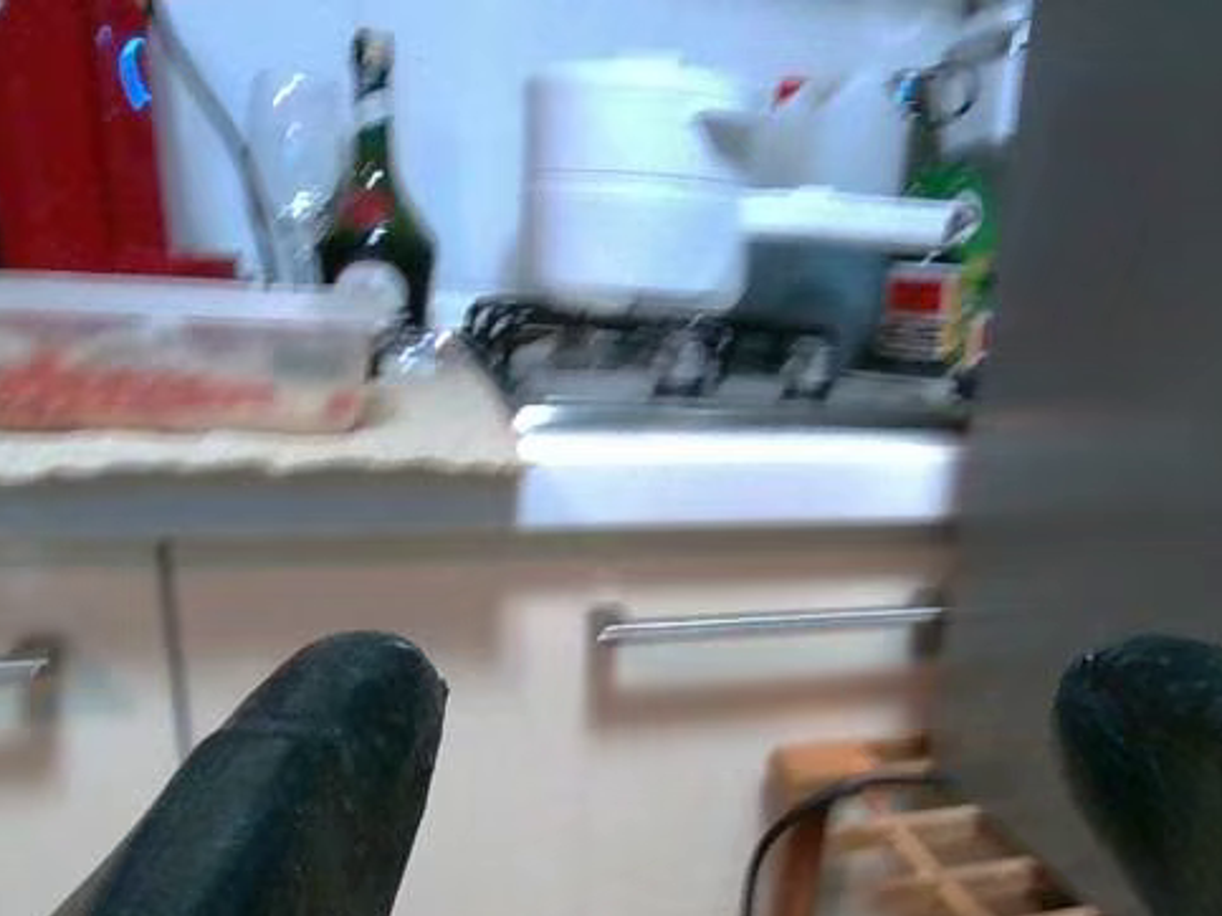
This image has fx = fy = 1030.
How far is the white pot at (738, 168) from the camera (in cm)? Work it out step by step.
True size ~ 15.0 cm
Opposite edges: (738, 89), (738, 294)
Size in the image = 294 - 89 = 205 px
Distance = focal length * true size / size in the image = 1030 * 15.0 / 205 = 75.4 cm
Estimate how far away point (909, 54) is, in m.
1.03
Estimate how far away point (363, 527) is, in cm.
44.8
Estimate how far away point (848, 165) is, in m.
0.86
